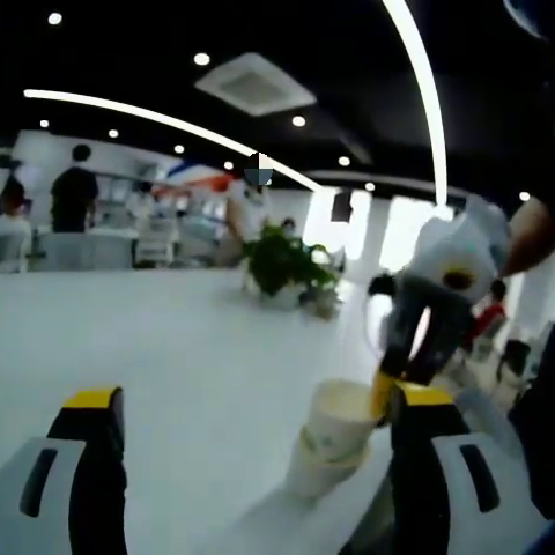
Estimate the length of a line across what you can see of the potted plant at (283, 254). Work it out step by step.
Actual span ≈ 31.3 cm
Edges: (268, 225), (305, 295)
Apparent span = √((305 - 268)² + (295 - 225)²) = 79 px
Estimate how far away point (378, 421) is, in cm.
16.5
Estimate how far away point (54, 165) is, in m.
3.070
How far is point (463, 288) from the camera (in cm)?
13.6
